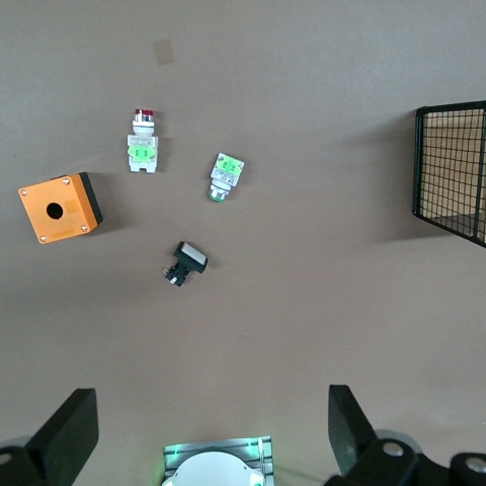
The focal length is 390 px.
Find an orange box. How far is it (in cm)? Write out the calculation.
Pixel: (62, 208)
Edges: (30, 217), (95, 198)
Span in pixels = sqrt((95 - 30)^2 + (217 - 198)^2) = 68 px
True span: about 8.7 cm
Distance = focal length * true span / span in pixels = 390 * 8.7 / 68 = 49.9 cm
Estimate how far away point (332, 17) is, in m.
0.52
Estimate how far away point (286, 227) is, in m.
0.60
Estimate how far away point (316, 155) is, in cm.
56.8
